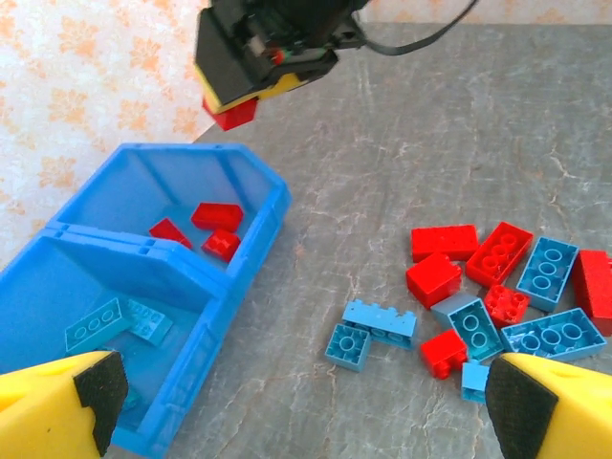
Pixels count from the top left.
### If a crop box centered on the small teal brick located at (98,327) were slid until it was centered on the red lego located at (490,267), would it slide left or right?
Right

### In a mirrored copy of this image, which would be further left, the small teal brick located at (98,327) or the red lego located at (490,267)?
The red lego

